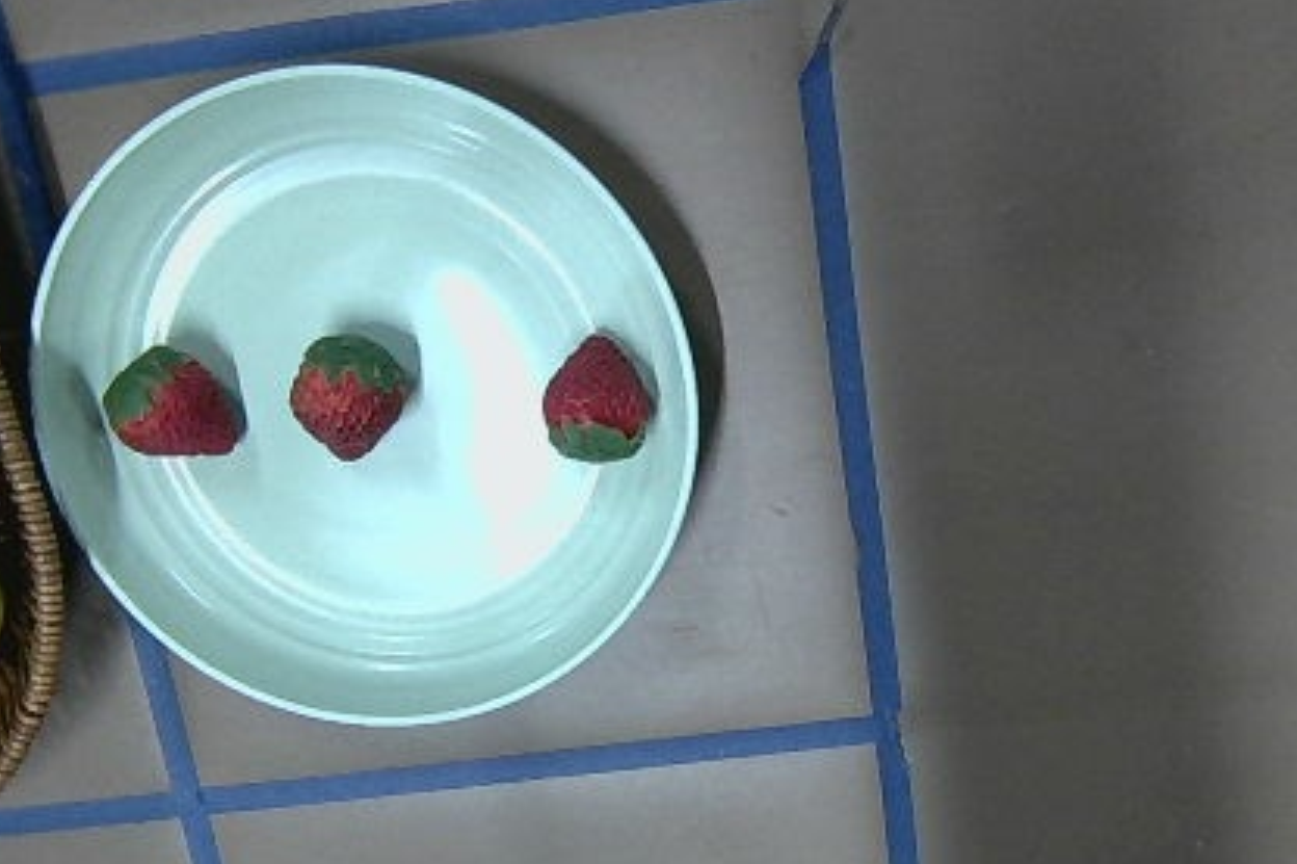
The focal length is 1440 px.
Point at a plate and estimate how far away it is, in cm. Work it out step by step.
Pixel: (332, 622)
Endpoints: (35, 394), (696, 394)
Size in pixels = 696 - 35 = 661 px
True size ~ 19.6 cm
Distance = focal length * true size / size in pixels = 1440 * 19.6 / 661 = 42.7 cm
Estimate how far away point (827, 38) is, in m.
0.418
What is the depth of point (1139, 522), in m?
0.454
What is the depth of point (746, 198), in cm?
43.0
